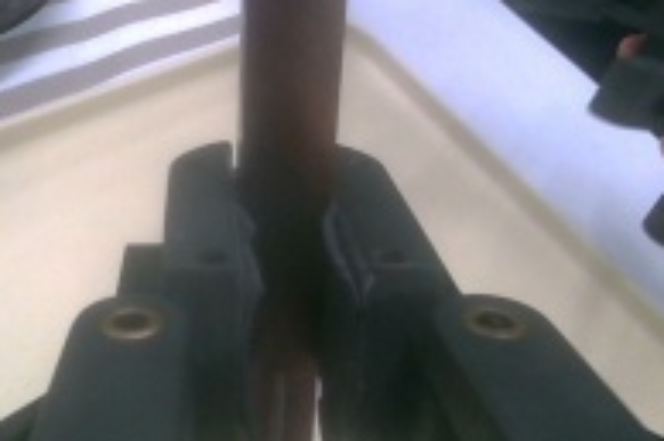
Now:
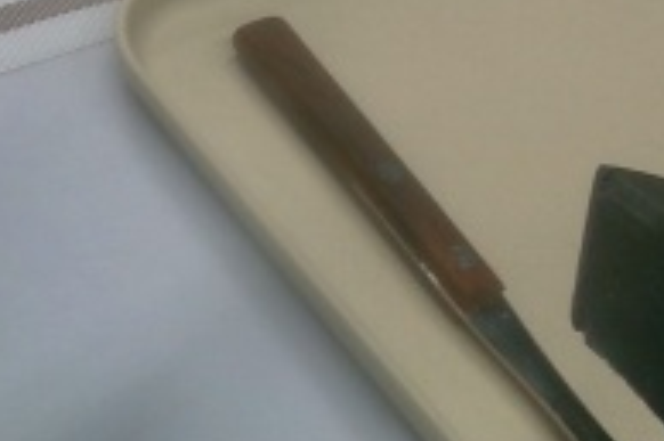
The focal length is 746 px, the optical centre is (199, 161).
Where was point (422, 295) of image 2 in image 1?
out of view
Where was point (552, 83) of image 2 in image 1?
hidden
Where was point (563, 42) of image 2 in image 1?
hidden
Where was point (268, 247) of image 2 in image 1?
out of view
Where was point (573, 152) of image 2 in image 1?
out of view
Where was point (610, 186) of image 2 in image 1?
on the gripper
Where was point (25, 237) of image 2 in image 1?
out of view
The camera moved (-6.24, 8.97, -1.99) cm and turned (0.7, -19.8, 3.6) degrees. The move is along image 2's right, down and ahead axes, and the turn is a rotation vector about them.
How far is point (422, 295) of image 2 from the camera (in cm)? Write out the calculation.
In image 1: out of view, so can't triangulate
Depth ≈ 17.5 cm
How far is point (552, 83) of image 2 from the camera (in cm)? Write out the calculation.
In image 1: hidden, so can't triangulate
Depth ≈ 23.4 cm
